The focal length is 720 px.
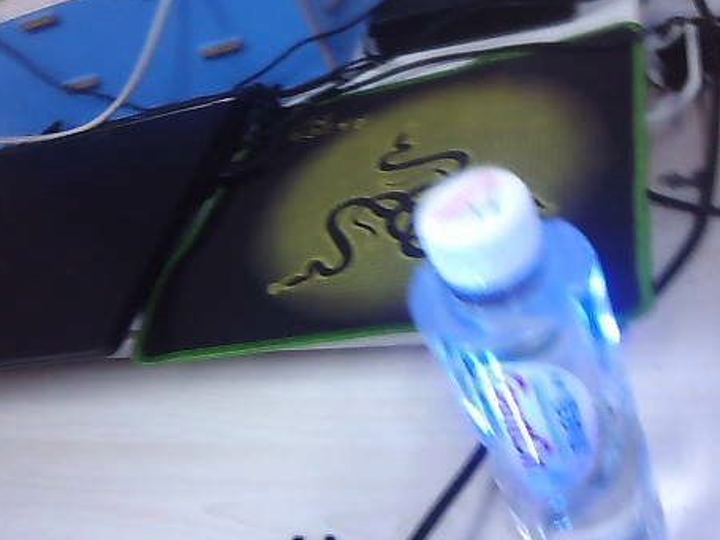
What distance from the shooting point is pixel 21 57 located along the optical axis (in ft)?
2.147

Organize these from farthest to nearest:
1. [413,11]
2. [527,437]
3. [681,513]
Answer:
1. [413,11]
2. [681,513]
3. [527,437]

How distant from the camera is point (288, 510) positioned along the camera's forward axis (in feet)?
1.222

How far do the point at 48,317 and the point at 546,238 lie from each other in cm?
31.7

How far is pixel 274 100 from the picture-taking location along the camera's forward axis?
55.8 centimetres

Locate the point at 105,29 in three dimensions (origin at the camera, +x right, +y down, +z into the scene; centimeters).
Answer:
(-21.2, -20.1, 60.5)

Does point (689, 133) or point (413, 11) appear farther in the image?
point (413, 11)

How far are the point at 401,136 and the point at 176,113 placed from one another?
20.1 cm

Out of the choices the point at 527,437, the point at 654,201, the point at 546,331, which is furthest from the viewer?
the point at 654,201

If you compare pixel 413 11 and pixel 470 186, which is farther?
pixel 413 11

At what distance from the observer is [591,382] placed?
0.681ft

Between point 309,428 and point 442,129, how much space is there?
7.94 inches

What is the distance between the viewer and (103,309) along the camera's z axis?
40.4 centimetres

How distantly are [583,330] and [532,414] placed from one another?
0.029 m

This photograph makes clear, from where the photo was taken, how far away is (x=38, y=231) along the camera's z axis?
50.0 centimetres

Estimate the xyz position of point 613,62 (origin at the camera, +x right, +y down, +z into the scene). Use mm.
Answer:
(152, -124, 428)

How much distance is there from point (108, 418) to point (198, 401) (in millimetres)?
66

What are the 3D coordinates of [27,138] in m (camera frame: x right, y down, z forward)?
(-0.293, -0.116, 0.644)

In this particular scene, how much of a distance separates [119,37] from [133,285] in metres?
0.289

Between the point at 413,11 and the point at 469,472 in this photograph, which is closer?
the point at 469,472

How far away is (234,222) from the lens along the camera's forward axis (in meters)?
0.466

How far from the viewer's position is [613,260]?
31.8cm

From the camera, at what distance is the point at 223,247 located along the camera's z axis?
44.9 cm
